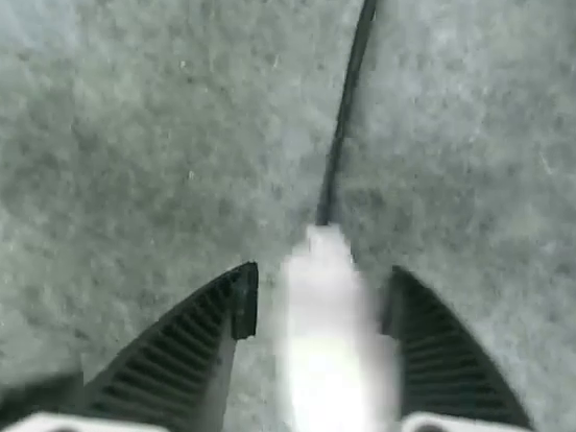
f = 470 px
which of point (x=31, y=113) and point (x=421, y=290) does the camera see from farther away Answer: Point (x=31, y=113)
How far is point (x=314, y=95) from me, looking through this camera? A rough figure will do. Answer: ~0.15 m
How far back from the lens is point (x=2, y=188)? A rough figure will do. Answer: ~0.16 m
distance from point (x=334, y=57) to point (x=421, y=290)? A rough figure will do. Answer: ~0.07 m
